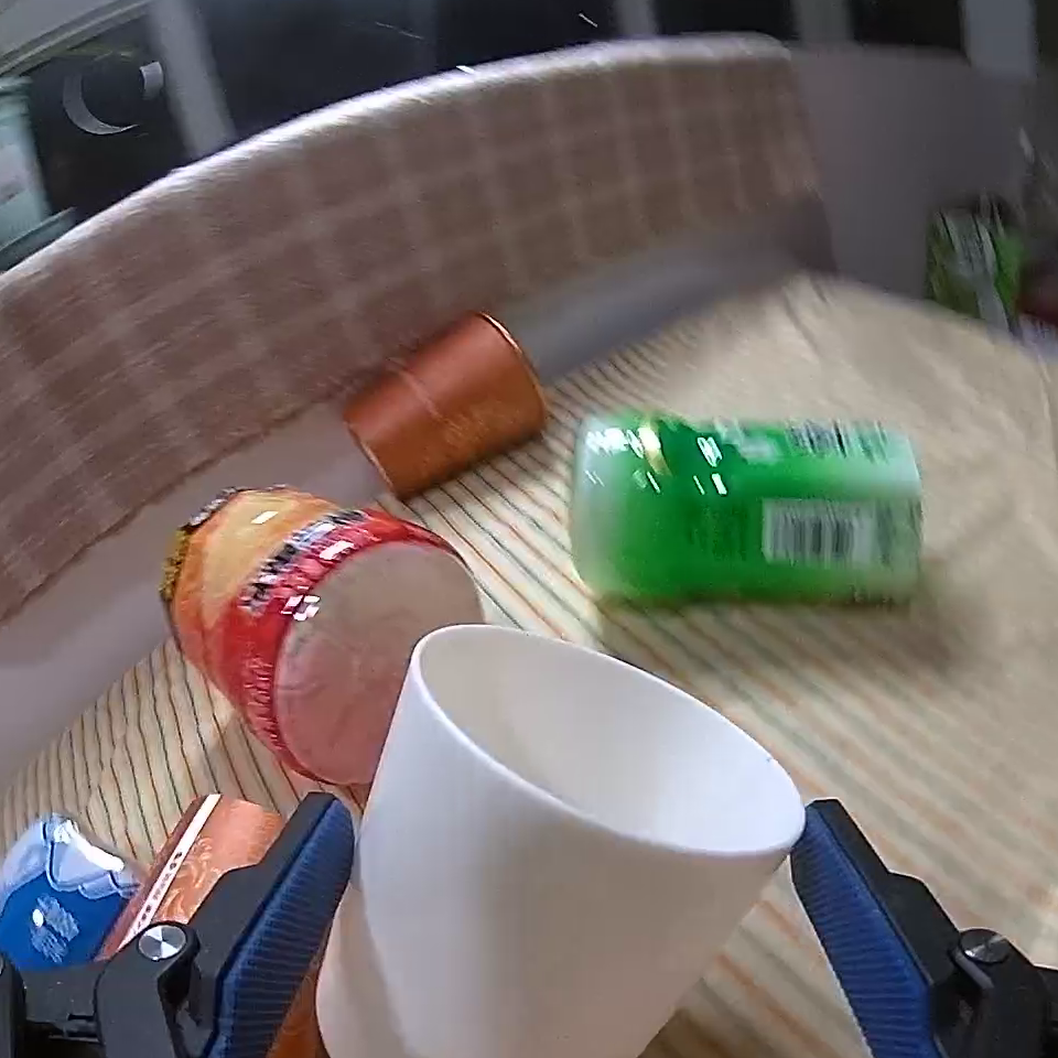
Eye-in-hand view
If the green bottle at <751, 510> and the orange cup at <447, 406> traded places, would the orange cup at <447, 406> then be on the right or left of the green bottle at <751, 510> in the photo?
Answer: right
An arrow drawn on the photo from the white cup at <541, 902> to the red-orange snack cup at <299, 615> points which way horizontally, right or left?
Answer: left
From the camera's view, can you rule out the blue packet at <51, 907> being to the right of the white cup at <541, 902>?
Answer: yes
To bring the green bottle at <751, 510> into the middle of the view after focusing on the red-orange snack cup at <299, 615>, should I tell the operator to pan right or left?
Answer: right
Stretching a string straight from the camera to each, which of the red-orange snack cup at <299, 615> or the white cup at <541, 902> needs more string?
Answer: the red-orange snack cup
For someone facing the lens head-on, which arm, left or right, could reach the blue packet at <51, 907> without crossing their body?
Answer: right
